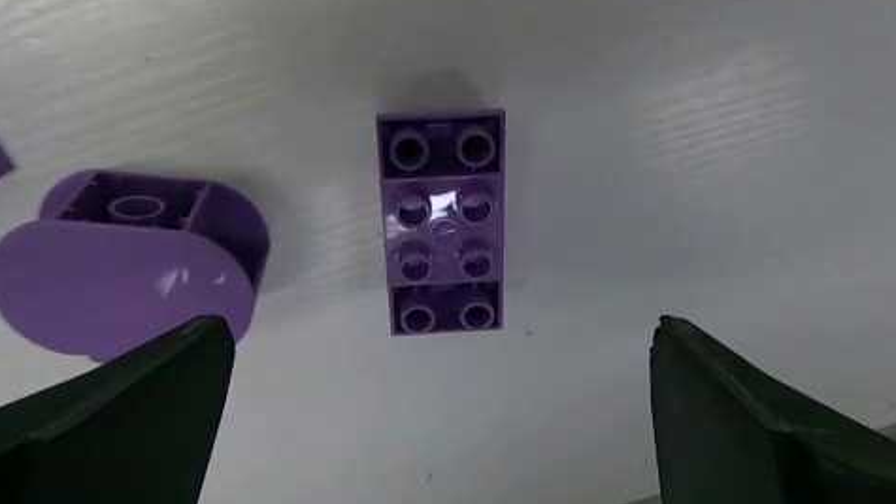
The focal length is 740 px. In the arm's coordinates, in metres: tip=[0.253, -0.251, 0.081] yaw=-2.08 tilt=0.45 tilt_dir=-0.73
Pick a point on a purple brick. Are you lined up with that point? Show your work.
Purple brick: pixel (444, 223)
Where the gripper would land: (406, 242)
Error right in the image ≈ 0.009 m
Error up in the image ≈ 0.004 m
Image right, in the arm's axes = (cos(yaw), sin(yaw)) = (cos(-2.08), sin(-2.08)) = (-0.487, -0.873)
Image up, in the arm's axes = (-sin(yaw), cos(yaw)) = (0.873, -0.487)
Move = error right * image right + error up * image up = 0.009 * (-0.487, -0.873) + 0.004 * (0.873, -0.487) = (-0.001, -0.010) m
Target = tip + move = (0.253, -0.251) + (-0.001, -0.010) = (0.252, -0.261) m
Distance to move = sqrt((-0.001)^2 + (-0.010)^2) = 0.010 m
Lined up (within 0.02 m)? 0.010 < 0.02, so yes
